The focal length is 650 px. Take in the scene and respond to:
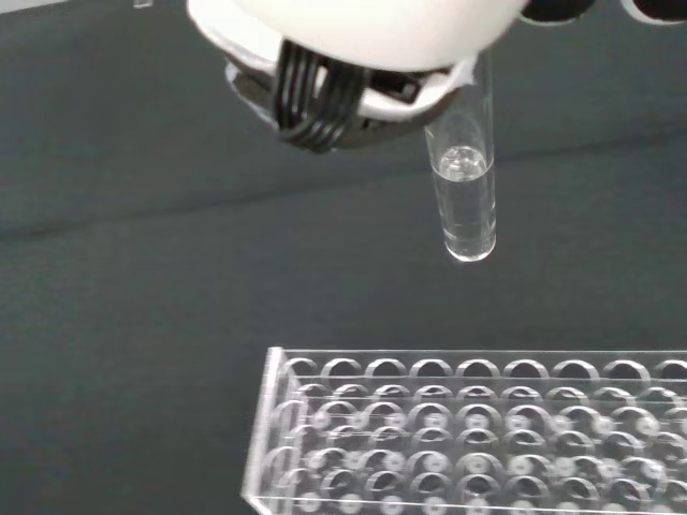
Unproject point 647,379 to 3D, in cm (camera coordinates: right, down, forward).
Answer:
(17.8, 7.2, 39.2)

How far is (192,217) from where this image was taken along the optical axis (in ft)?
1.713

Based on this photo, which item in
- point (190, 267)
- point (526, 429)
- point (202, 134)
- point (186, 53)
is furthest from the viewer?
point (186, 53)

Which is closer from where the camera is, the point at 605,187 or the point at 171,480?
the point at 171,480

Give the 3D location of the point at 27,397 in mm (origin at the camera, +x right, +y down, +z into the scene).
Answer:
(-218, 95, 452)

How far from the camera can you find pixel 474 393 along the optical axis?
39.9cm

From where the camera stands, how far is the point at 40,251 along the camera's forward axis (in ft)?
1.723

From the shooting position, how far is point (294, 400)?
381mm

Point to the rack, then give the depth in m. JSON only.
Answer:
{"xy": [472, 430], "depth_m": 0.387}

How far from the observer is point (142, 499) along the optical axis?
399 mm

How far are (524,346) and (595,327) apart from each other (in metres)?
0.046

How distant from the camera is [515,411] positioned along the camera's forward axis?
1.276 feet

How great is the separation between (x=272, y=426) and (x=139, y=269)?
0.210m

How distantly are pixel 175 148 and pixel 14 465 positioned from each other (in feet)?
0.912

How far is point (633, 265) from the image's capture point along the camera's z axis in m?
0.440

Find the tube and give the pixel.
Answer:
(464, 182)

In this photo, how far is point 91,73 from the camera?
0.647 meters

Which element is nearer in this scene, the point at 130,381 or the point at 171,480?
the point at 171,480

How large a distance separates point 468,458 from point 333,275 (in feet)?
0.525

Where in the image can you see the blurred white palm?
(354, 32)
